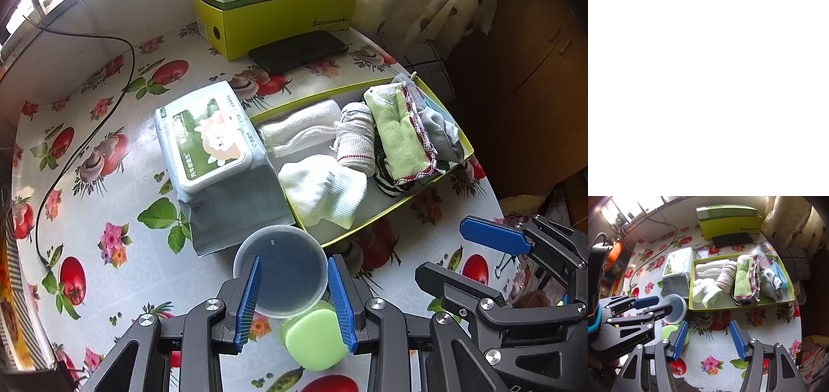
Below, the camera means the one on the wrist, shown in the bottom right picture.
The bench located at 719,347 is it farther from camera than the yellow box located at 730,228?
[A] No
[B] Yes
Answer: A
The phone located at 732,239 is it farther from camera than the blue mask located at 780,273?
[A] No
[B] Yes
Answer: B
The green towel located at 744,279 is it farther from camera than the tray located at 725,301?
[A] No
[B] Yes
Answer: A
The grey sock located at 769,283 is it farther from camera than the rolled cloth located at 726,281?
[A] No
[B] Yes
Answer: A
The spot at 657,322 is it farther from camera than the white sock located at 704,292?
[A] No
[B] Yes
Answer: B
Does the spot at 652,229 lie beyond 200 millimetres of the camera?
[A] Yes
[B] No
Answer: A
